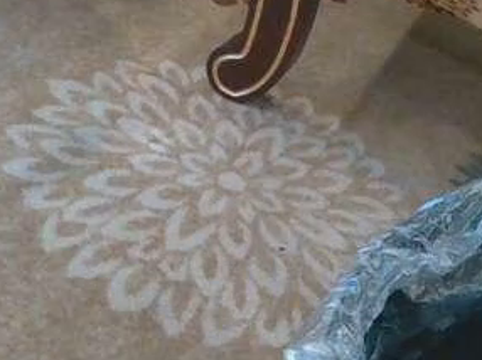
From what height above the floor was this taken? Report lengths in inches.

~18.2 inches

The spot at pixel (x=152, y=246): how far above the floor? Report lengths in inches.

~0.0 inches

